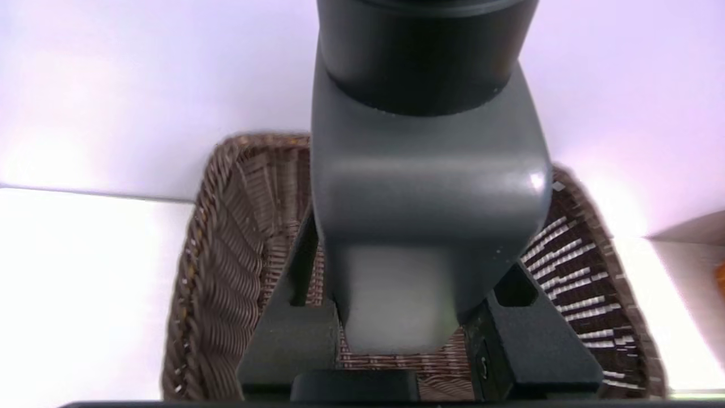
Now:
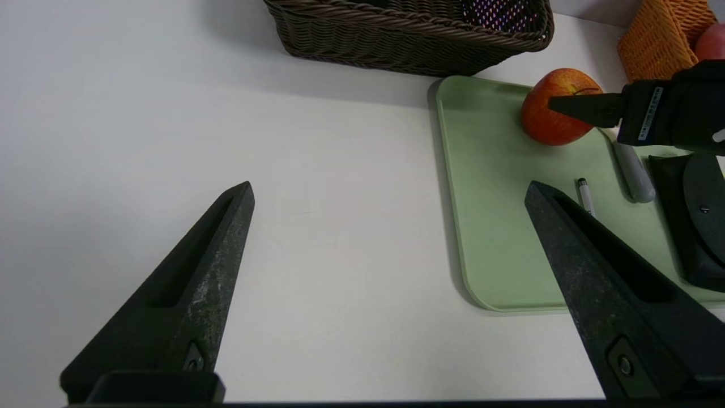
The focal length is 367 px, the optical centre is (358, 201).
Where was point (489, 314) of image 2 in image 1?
out of view
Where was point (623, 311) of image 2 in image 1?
on the gripper
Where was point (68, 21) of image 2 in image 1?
out of view
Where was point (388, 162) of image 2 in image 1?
out of view
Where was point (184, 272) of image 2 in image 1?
on the gripper
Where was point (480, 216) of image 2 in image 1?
out of view
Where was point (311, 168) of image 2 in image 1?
out of view
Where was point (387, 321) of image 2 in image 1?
out of view
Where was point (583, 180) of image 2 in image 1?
out of view
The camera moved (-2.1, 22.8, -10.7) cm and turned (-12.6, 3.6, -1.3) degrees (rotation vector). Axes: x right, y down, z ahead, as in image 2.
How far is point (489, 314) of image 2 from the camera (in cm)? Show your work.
Same point in image 1: out of view, so can't triangulate
Estimated depth ≈ 33.7 cm
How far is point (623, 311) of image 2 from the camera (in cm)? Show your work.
Same point in image 1: it moves with the camera, so can't triangulate
Estimated depth ≈ 7.7 cm
